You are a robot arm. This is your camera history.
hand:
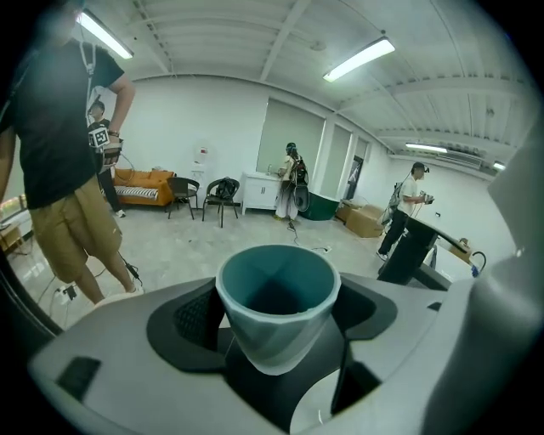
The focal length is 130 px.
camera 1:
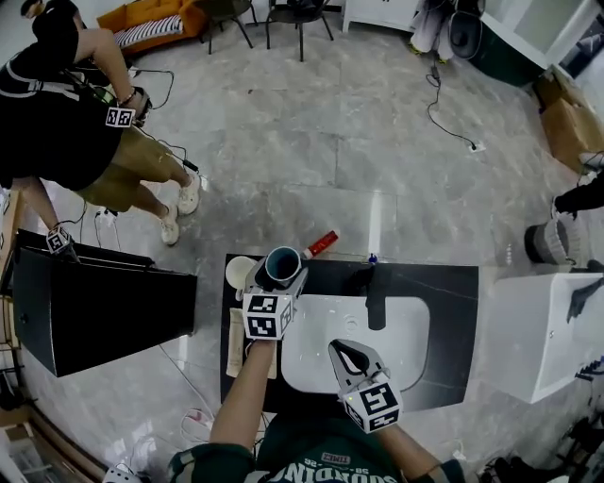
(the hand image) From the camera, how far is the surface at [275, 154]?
Around 8.5 feet.

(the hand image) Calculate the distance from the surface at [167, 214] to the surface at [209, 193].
Around 2.6 feet.

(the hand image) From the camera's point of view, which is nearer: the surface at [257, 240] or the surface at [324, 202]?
The surface at [257, 240].

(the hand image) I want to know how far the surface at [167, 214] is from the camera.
Around 5.6 feet.

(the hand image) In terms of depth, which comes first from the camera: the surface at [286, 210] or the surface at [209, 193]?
The surface at [209, 193].

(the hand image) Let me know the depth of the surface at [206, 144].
Around 6.6 feet.

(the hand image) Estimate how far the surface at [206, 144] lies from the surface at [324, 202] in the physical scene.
Around 8.5 feet.

